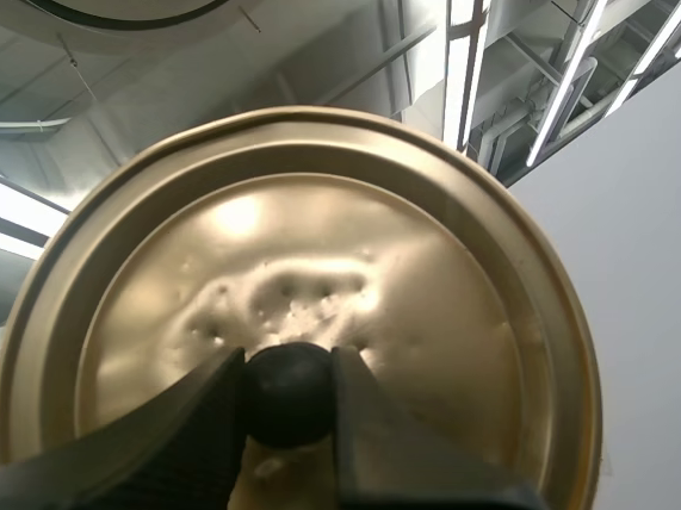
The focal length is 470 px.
Give the depth of the lid @ x=308, y=229 relative to the camera. -> roughly 145 millimeters
Give me the range from the camera to the point at x=339, y=287. -> roughly 142 millimeters
Tell me how far into the scene the point at x=666, y=2 sits, measured from the camera. -> roughly 2559 millimeters
Which is closer: the point at x=149, y=348, the point at x=221, y=11? -> the point at x=149, y=348
How far away does the point at x=569, y=75 sit from the point where this was shot? -> roughly 2667 millimeters
Roughly how much farther back than the point at x=97, y=246 is the point at x=478, y=144? -> roughly 3244 millimeters
